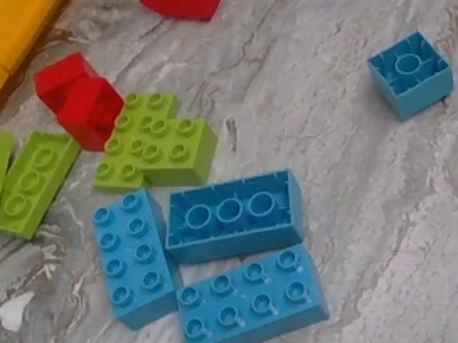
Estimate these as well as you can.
Question: Would the test x > width / 2 evaluate to true for the wide lime green brick at pixel (39, 168)?
Answer: no

Question: Is there more horizontal room between the wide lime green brick at pixel (39, 168) and the right edge of the photo than between it and the left edge?
Answer: yes

